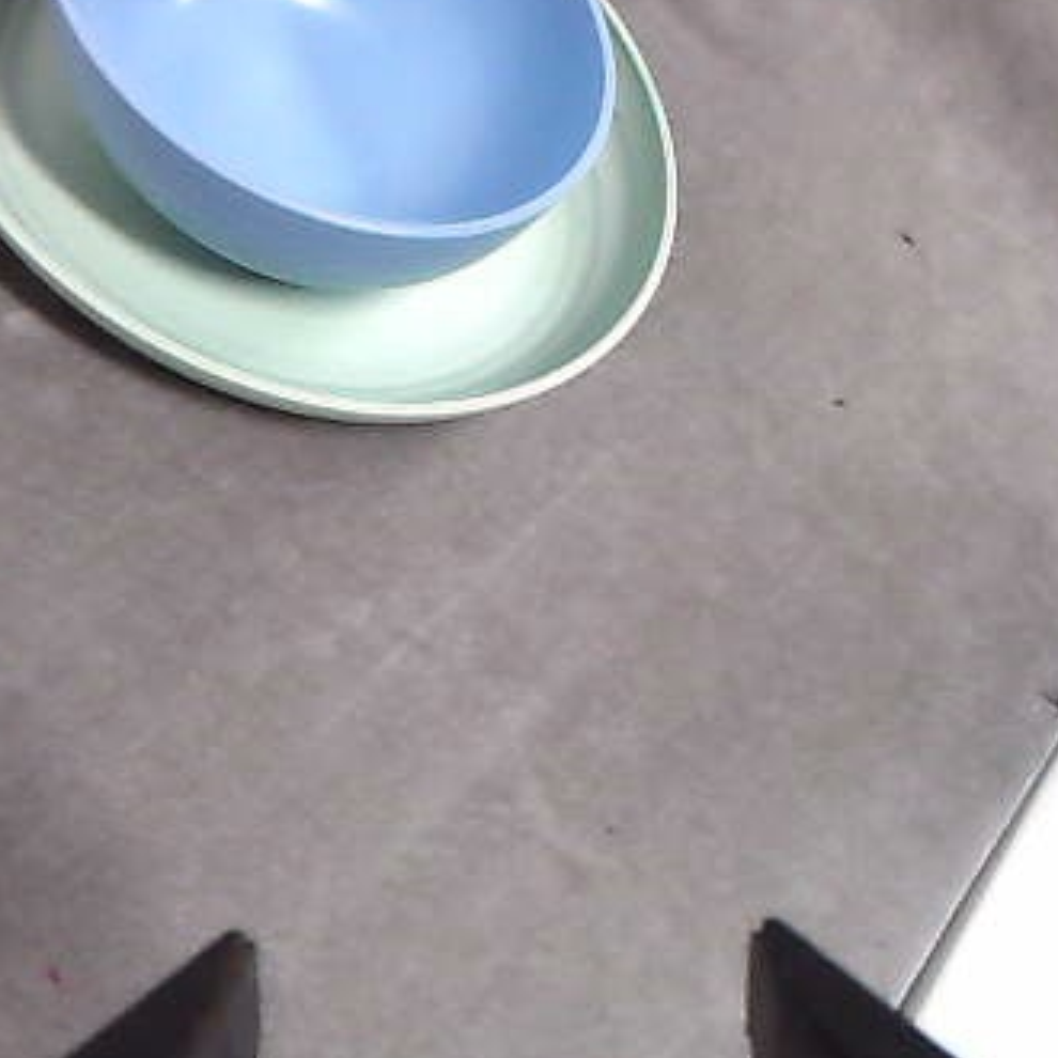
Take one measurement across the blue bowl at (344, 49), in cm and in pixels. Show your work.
Actual span ≈ 13.2 cm
Edges: (75, 68), (610, 68)
Span in pixels = 610 - 75 = 535 px
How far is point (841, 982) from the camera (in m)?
0.11
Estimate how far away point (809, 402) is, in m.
0.43
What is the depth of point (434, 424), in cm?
37.3
